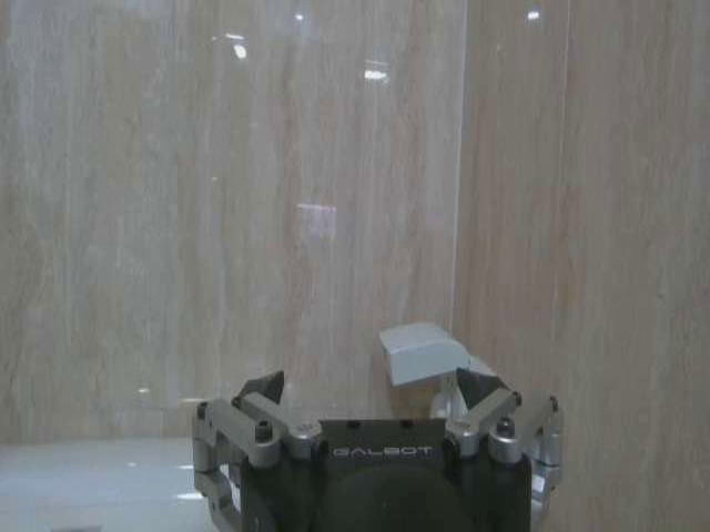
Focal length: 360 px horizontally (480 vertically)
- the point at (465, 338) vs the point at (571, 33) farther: The point at (465, 338)
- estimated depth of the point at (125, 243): 53.3 cm
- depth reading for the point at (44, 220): 51.2 cm
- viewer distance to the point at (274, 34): 55.0 cm
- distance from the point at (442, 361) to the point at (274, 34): 43.6 cm
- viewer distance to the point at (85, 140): 51.6 cm
